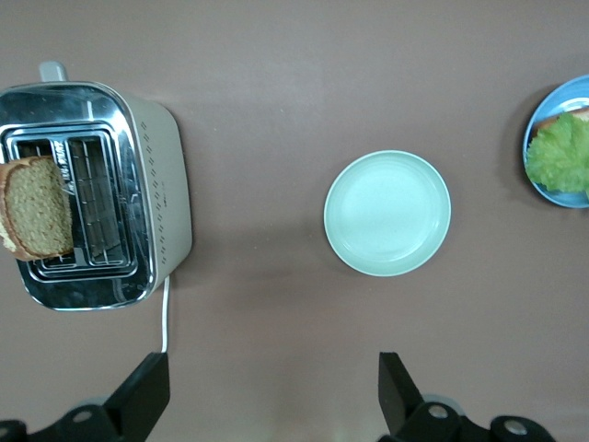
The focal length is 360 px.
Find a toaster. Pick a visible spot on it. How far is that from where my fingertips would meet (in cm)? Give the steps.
Where the fingertips would meet: at (275, 359), depth ~ 16.4 cm
Toaster: at (113, 145), depth ~ 36.7 cm
Ahead = object depth - fingertip depth = 36.7 - 16.4 = 20.3 cm
Right of the fingertips ~ -18.0 cm
Down from the fingertips ~ -14.5 cm
Distance = sqrt(ahead**2 + right**2 + down**2) = sqrt(20.3**2 + (-18.0)**2 + (-14.5)**2) = 30.8 cm
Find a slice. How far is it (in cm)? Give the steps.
Location: (35, 215)
Opposite edges: (31, 158), (38, 259)
Apparent span = sqrt((38 - 31)**2 + (259 - 158)**2) = 101 px
Real span ~ 10.4 cm
Distance from the camera = focal length * real span / apparent span = 360 * 10.4 / 101 = 37.1 cm
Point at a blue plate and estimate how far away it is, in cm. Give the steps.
Location: (387, 203)
Opposite edges: (324, 213), (450, 213)
Apparent span = 450 - 324 = 126 px
Real span ~ 19.9 cm
Distance from the camera = focal length * real span / apparent span = 360 * 19.9 / 126 = 56.9 cm
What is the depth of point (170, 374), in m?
0.622
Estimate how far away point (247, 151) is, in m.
0.551
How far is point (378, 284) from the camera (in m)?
0.599
